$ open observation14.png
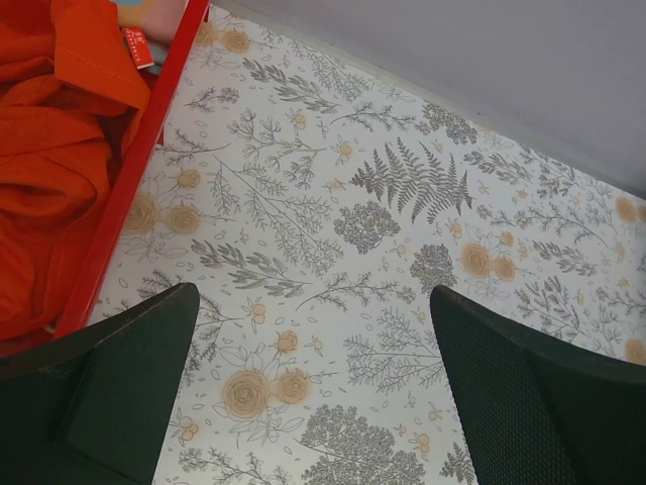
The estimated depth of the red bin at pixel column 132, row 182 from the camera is 0.268 m.
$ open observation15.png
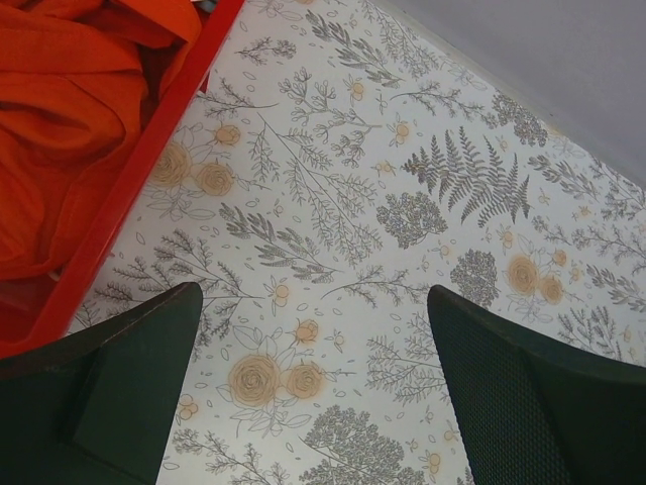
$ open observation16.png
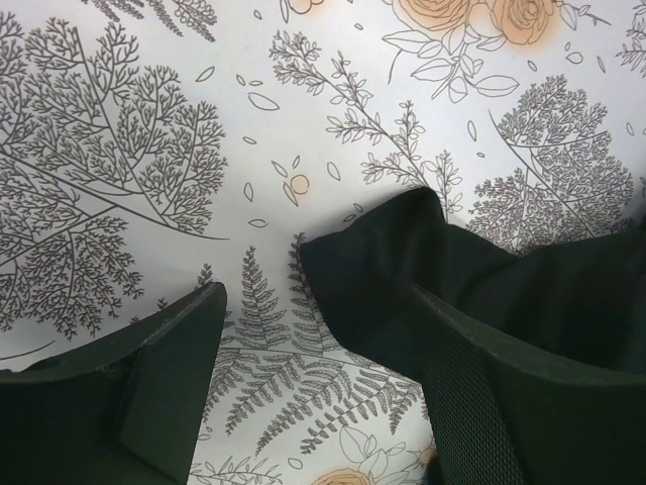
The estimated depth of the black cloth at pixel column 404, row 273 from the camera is 0.164 m.
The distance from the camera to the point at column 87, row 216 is 0.133 m.
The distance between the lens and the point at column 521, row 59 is 0.161 m.
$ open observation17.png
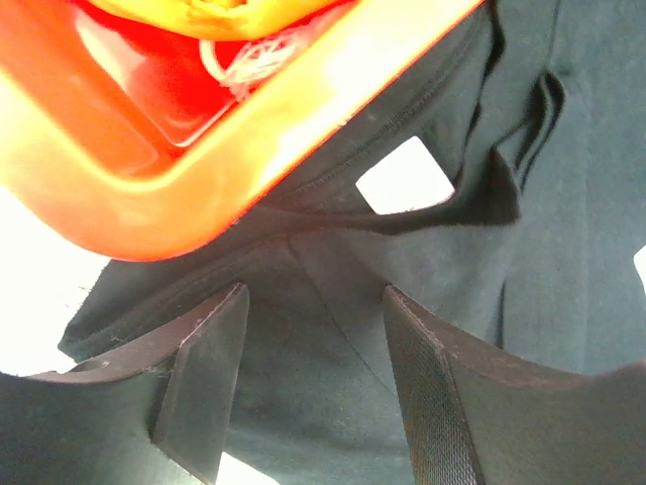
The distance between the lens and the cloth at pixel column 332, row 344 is 0.159 m.
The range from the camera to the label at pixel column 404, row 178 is 0.152 m.
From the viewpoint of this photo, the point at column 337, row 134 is 0.144 m away.
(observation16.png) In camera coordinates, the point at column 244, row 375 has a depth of 0.165 m.
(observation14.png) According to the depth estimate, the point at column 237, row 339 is 0.342 m from the camera.
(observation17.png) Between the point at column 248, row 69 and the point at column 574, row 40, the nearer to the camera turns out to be the point at column 248, row 69.
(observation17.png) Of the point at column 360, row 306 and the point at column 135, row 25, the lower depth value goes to the point at column 135, row 25.
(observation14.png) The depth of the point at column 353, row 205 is 0.411 m.
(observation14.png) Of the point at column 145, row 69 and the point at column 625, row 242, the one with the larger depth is the point at column 625, row 242.
